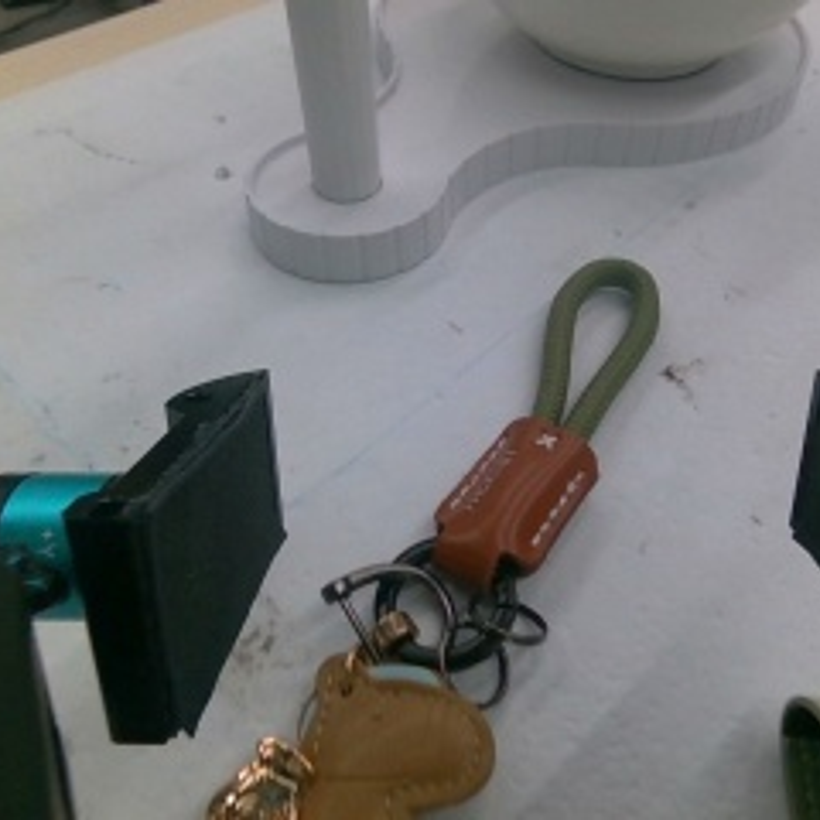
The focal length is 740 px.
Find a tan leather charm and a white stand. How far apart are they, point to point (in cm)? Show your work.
Tan leather charm: pixel (503, 514), depth ≈ 14.8 cm
White stand: pixel (493, 114), depth ≈ 24.3 cm
Difference across the image ≈ 11.8 cm
Depth difference = 24.3 − 14.8 = 9.5 cm
Distance = √(difference across the image² + depth difference²) = √(11.8² + 9.5²) = 15.1 cm
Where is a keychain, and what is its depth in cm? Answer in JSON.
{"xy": [387, 760], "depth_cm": 12.2}
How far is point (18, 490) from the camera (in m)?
0.08
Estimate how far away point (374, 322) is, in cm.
19.9
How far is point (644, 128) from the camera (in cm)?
24.4
